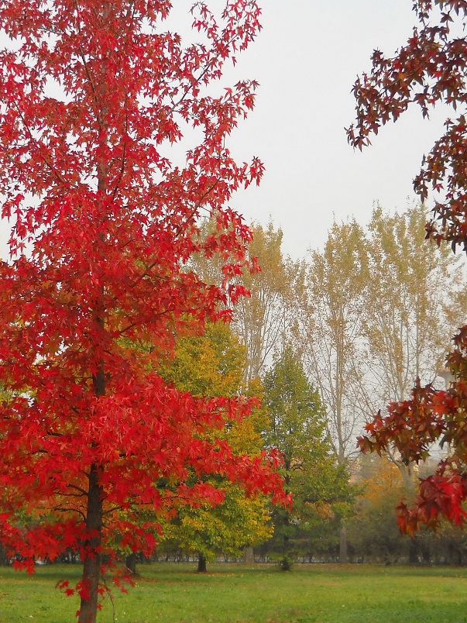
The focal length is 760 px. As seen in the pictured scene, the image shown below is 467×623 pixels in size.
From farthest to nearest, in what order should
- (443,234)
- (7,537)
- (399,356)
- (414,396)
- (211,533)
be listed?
1. (399,356)
2. (211,533)
3. (7,537)
4. (443,234)
5. (414,396)

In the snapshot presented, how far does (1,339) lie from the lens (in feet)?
27.0

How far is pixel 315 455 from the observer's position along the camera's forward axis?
31.0m

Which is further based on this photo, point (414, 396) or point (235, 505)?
point (235, 505)

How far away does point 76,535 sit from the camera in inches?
338

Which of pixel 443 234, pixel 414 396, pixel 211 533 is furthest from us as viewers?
pixel 211 533

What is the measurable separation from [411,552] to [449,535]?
2.45 meters

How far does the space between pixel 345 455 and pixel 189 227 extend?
99.3 ft

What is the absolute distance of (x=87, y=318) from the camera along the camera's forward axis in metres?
8.42

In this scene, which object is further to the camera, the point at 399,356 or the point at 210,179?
the point at 399,356

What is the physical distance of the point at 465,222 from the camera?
6018 millimetres

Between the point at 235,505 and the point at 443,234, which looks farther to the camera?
the point at 235,505

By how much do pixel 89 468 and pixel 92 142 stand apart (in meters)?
4.02

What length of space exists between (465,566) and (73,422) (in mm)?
29877

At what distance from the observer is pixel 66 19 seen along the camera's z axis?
9.67 meters

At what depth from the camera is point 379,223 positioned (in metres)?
35.5

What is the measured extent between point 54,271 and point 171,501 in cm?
327

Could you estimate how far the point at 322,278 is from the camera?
119 feet

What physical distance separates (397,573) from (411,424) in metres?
27.5

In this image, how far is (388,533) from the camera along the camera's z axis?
35.0 m

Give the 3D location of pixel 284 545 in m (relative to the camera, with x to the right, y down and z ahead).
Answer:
(2.05, 9.43, 30.90)

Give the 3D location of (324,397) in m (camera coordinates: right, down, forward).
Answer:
(4.38, 4.13, 36.91)

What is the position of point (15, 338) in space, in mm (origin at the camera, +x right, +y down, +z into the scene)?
(-2414, 295, 8305)
